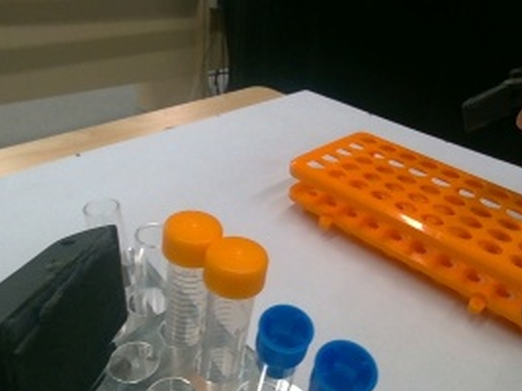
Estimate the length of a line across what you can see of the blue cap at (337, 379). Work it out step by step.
True span: about 1.6 cm
Edge pixels: (311, 373), (370, 388)
Apparent span = sqrt((370 - 311)^2 + (388 - 373)^2) = 61 px
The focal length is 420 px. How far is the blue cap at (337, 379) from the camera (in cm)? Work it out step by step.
Distance = focal length * true span / apparent span = 420 * 1.6 / 61 = 11.0 cm
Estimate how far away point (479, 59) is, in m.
1.060
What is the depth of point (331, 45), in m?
1.364
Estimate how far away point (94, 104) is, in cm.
199.1
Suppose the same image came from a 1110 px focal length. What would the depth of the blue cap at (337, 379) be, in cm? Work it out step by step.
Distance = focal length * true span / apparent span = 1110 * 1.6 / 61 = 29.1 cm
